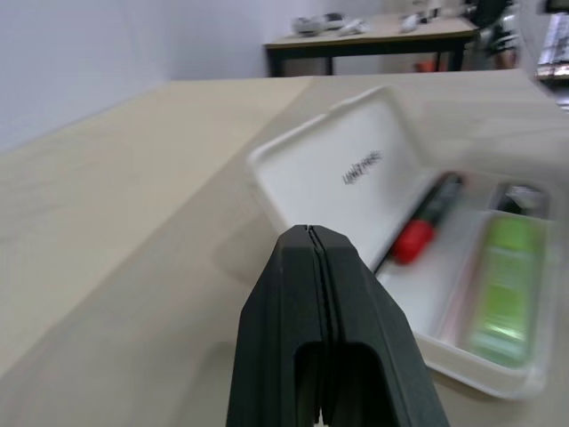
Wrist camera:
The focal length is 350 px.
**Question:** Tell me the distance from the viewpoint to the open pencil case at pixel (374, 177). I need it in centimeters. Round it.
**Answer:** 25 cm or so.

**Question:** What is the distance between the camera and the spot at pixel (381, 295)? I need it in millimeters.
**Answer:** The camera is 68 mm from the spot at pixel (381, 295).

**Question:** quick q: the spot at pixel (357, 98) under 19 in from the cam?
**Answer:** Yes

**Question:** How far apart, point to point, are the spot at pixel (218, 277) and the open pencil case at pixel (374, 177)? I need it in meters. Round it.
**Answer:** approx 0.13 m

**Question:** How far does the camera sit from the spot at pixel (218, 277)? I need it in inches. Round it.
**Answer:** About 9 in from the camera.

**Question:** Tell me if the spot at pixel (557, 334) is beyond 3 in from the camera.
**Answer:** Yes

